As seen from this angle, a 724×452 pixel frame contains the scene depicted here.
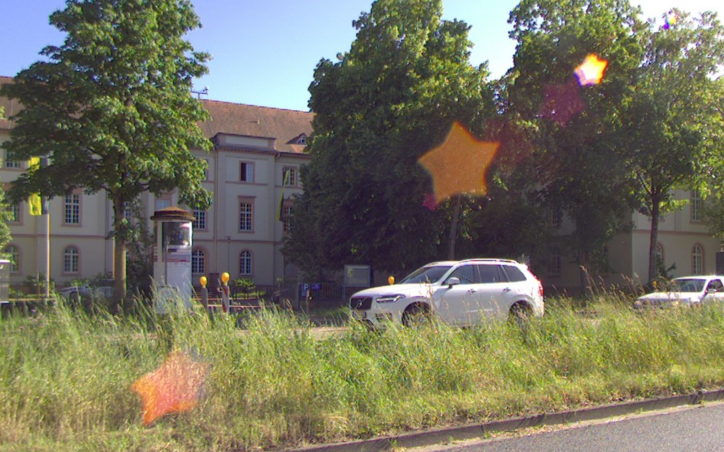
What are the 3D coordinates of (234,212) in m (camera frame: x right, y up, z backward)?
(-11.33, 1.13, -56.95)

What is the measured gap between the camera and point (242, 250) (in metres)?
57.3

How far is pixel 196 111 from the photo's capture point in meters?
23.9

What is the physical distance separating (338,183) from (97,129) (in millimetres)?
16360

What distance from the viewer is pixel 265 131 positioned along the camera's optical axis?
203 feet

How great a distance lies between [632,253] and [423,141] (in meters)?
22.7

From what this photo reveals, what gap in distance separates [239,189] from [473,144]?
34.0 m

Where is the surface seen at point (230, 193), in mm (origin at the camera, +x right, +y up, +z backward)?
(-11667, 2737, -56923)

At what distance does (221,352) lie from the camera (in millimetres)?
5119

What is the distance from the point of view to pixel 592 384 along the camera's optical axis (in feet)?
22.2

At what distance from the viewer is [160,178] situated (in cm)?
2213

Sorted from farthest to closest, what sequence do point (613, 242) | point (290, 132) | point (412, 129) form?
point (290, 132) > point (613, 242) > point (412, 129)

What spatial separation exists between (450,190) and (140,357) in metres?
25.0

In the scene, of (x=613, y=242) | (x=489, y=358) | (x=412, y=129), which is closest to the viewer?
(x=489, y=358)

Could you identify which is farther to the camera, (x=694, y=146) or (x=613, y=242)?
(x=613, y=242)

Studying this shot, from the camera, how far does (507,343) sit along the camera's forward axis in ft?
27.1

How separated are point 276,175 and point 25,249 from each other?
2187 centimetres

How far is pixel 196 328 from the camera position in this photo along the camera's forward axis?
20.0 ft

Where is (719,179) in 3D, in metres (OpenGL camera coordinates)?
(20.26, 2.50, -36.95)

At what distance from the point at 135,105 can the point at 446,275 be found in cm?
1298

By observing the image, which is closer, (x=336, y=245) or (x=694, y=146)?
(x=694, y=146)

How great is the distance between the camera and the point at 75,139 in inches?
874

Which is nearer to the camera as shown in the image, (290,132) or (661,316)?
(661,316)
